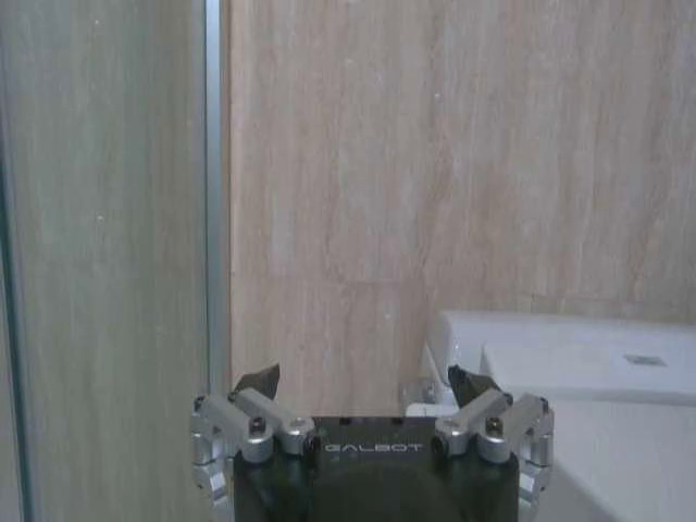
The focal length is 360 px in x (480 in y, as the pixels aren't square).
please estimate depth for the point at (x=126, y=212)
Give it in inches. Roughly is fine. It's about 25 in away.
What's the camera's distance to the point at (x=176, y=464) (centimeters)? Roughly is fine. 66 cm or so.
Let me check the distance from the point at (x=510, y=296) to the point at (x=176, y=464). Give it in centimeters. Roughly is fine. roughly 68 cm
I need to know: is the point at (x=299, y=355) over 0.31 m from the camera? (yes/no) yes
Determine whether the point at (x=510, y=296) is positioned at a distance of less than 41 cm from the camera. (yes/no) no
